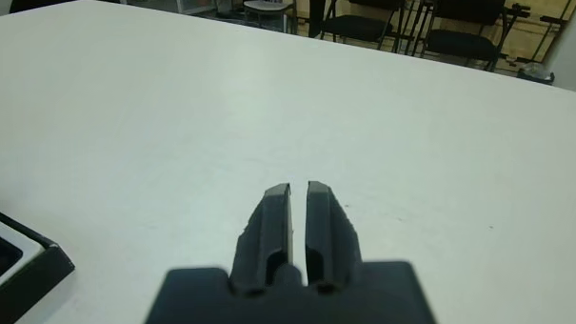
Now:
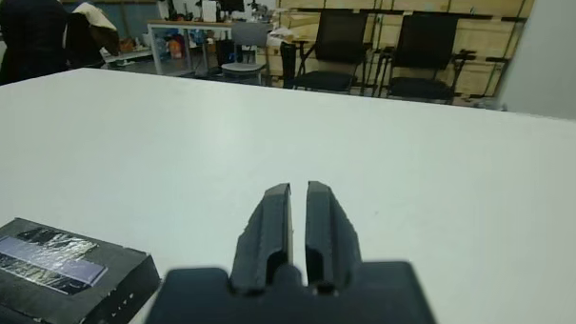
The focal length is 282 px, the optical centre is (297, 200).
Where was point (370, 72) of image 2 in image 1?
[408, 21]
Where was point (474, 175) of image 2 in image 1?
[484, 162]
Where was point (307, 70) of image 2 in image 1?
[338, 13]
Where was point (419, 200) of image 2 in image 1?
[407, 187]
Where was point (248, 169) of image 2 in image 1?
[220, 130]
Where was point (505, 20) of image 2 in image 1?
out of view
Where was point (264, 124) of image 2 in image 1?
[256, 76]
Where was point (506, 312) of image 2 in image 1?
out of view
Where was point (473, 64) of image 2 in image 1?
[525, 22]
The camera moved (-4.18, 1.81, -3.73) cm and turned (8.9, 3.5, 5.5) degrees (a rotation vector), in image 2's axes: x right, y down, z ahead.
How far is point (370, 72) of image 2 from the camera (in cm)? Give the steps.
In image 1: (408, 21)
Lens distortion: small
Without the rotation = (408, 21) rotated by (-8.9, -3.5, -5.5) degrees = (367, 72)
Parallax in x = 367 - 370 = -3 px, too small to triangulate
Depth: about 246.7 cm
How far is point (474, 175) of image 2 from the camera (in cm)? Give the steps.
In image 1: (484, 162)
Lens distortion: small
Without the rotation = (484, 162) rotated by (-8.9, -3.5, -5.5) degrees = (456, 191)
Parallax in x = 456 - 474 = -18 px
Pixels from centre = 456 - 297 = 159 px
Depth = (focal length * move right - pixels from centre * move ahead) / parallax = (282 * (-4.18) - 159 * (-3.73)) / (-18) = (-1178.76 - (-593.07)) / (-18) = -585.69 / (-18) = 32.5 cm
